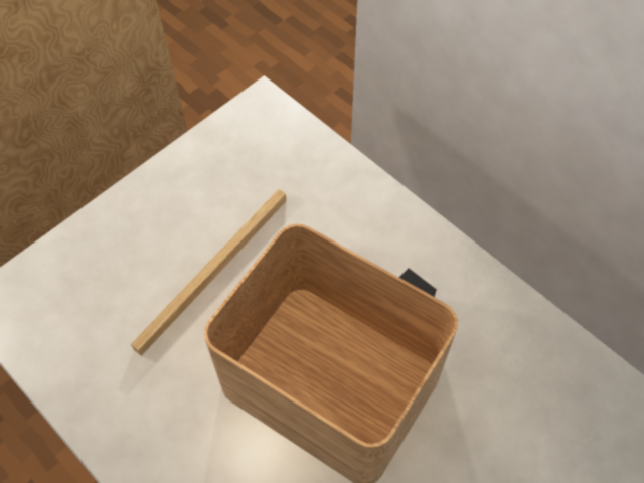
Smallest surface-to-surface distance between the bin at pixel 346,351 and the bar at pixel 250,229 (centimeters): 9.3
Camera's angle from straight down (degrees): 30
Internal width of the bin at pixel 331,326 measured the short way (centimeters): 17.4
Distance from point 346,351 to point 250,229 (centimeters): 21.5
